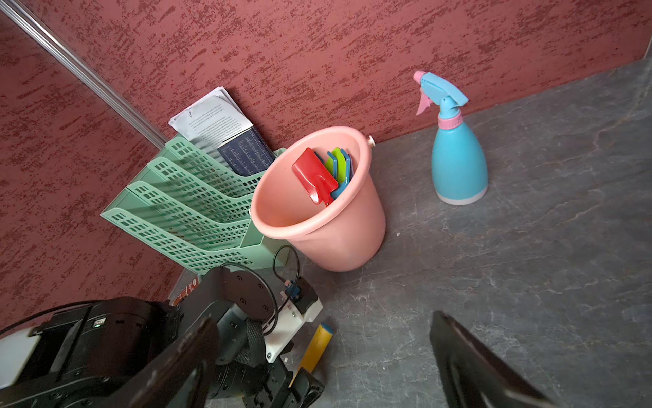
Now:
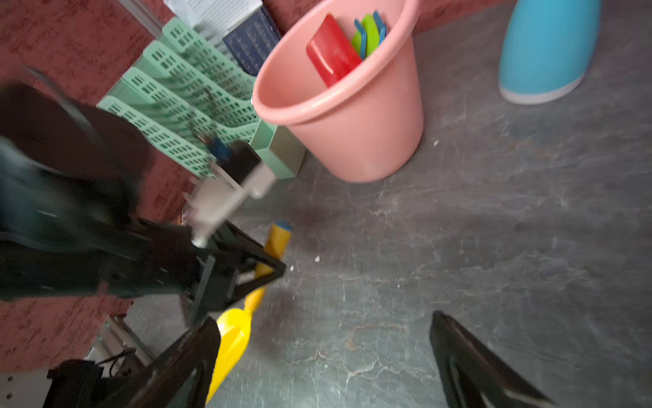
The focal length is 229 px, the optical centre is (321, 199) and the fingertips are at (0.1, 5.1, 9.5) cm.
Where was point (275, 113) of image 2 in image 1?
[274, 230]
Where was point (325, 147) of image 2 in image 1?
[314, 249]
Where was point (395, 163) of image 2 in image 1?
[369, 253]
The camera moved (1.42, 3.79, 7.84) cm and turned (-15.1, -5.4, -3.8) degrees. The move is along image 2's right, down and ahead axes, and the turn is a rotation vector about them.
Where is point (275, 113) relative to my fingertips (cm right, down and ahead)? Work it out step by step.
Same point in image 1: (274, 230)
Lens distortion: small, but non-square pixels can throw off triangulation
Estimated depth ≈ 24.4 cm
Right of the camera ≈ -5.0 cm
Down from the camera ≈ -8.6 cm
From the fingertips = (right, down, depth) − fingertips = (-5.0, -8.6, 24.4) − (0.1, 5.1, 9.5) = (-5.1, -13.7, 14.9) cm
If I closed now, would that point be between the fingertips? no
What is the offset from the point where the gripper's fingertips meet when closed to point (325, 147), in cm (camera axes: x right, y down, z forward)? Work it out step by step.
Same point in image 1: (314, 249)
Lens distortion: small, but non-square pixels can throw off triangulation
Estimated depth ≈ 29.2 cm
Right of the camera ≈ 0.4 cm
Down from the camera ≈ -6.3 cm
From the fingertips = (right, down, depth) − fingertips = (0.4, -6.3, 29.2) − (0.1, 5.1, 9.5) = (0.3, -11.4, 19.7) cm
If I closed now, would that point be between the fingertips? no
